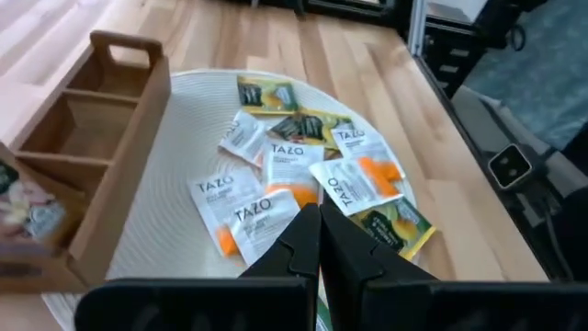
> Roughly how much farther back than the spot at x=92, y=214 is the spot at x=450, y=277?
Just about 8.1 centimeters.
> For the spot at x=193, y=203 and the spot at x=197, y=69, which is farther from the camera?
The spot at x=197, y=69, by depth.
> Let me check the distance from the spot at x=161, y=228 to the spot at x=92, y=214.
It's about 6.1 centimeters.
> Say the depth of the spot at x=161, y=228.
Depth: 24.9 centimeters.
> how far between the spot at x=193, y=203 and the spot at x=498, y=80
Around 273.5 centimeters, point to point.
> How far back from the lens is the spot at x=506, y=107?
226.5 centimeters or so.
